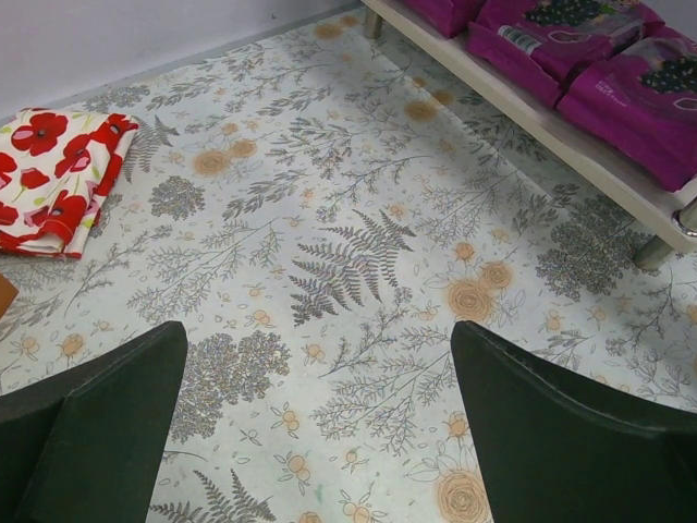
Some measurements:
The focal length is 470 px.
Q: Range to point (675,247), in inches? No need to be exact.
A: 17
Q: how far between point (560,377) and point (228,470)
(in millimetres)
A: 318
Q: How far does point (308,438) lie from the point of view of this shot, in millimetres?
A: 368
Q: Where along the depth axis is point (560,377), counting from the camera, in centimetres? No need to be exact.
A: 10
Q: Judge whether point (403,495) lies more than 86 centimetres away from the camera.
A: No.
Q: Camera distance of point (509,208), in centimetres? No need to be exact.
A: 51
